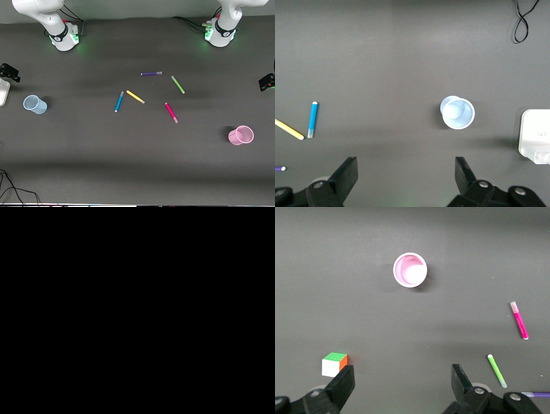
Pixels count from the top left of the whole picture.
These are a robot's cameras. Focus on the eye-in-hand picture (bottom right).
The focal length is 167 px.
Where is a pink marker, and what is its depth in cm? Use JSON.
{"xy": [518, 320], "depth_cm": 52.6}
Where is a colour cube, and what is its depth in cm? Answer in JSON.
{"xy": [334, 364], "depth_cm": 55.4}
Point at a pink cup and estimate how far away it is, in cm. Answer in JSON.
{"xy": [410, 270], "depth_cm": 51.9}
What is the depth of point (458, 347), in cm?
56.6
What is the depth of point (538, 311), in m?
0.525
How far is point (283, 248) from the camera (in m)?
0.552
